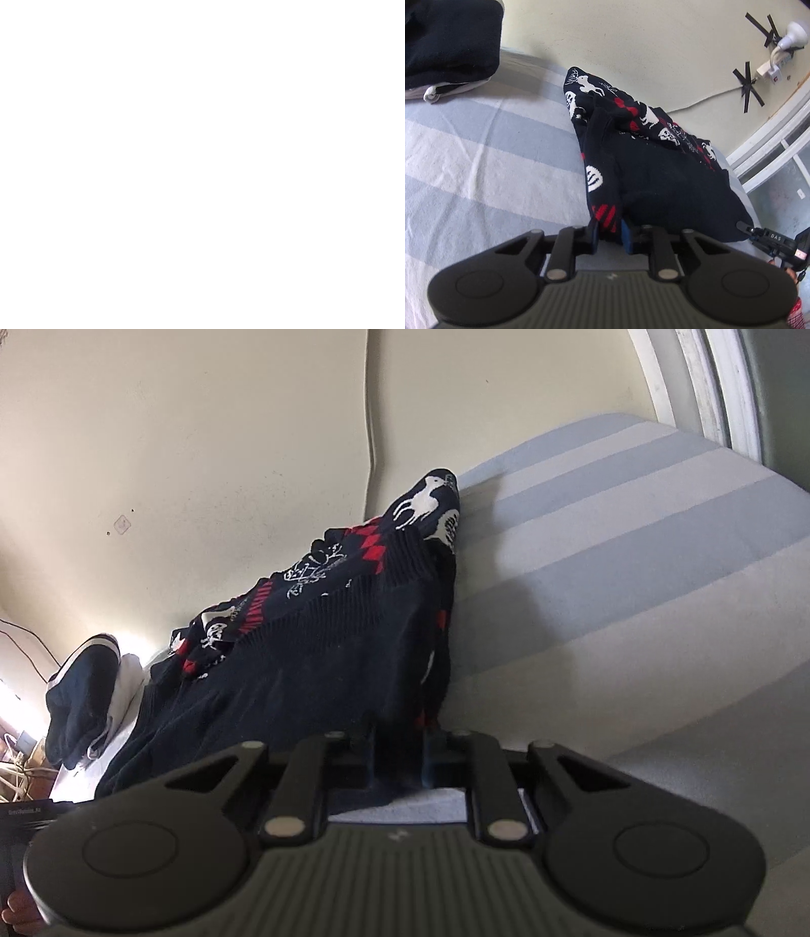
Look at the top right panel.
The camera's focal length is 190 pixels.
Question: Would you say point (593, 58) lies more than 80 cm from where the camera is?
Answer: no

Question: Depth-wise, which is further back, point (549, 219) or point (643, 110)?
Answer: I think point (643, 110).

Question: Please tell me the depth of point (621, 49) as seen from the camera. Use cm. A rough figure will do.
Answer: Roughly 35 cm from the viewpoint.

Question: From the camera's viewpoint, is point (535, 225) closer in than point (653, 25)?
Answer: yes

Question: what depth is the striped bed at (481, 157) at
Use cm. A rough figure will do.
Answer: I'd say 14 cm.

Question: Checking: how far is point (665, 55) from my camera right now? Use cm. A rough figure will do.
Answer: Approximately 36 cm.

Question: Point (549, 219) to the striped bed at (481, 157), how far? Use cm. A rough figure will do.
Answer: About 8 cm apart.

